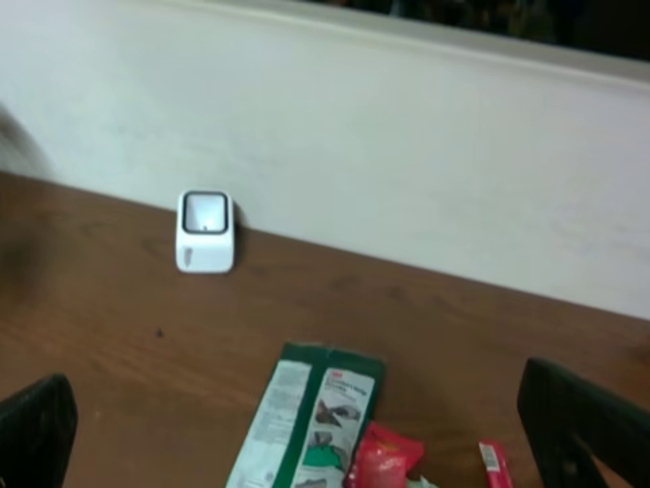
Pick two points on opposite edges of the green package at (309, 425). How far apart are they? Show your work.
Actual span: about 13.0 cm
Endpoints: (257, 406), (360, 444)
Span in the image = sqrt((360 - 257)^2 + (444 - 406)^2) = 110 px
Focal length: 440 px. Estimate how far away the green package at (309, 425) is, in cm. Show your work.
Distance from the camera = focal length * actual span / span in the image = 440 * 13.0 / 110 = 52.0 cm
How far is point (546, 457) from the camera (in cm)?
8.3
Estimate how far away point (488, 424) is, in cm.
55.5
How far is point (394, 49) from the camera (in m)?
0.580
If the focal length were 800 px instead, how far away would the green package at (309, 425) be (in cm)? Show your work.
Distance from the camera = focal length * actual span / span in the image = 800 * 13.0 / 110 = 94.5 cm
